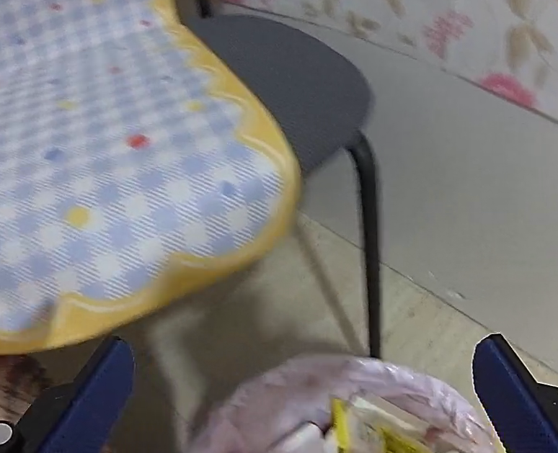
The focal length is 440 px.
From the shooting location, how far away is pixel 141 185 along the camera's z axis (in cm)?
28.4

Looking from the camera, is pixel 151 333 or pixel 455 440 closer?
pixel 455 440

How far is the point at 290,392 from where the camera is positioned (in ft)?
1.289

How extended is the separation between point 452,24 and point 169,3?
1.205 feet

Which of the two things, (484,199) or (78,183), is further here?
(484,199)

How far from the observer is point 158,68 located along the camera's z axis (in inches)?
16.32

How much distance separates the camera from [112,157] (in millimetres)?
304

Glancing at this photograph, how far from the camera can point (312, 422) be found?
1.431 ft

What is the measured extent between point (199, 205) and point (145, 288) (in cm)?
6.4

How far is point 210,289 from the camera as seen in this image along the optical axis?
802 mm

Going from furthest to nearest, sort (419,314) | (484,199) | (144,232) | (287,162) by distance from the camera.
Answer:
(419,314) → (484,199) → (287,162) → (144,232)

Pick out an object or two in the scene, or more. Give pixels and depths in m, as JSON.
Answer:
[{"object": "blue-and-white checked cloth", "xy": [7, 53], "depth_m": 0.476}, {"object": "dark grey chair", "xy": [296, 83], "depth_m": 0.358}]

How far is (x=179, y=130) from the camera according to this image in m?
0.320

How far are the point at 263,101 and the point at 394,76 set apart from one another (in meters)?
0.300

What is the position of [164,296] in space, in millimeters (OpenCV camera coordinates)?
(-76, 46, 285)

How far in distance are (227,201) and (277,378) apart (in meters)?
0.180

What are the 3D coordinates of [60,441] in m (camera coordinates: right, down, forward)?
(-0.043, 0.041, 0.071)

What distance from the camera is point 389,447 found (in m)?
0.360
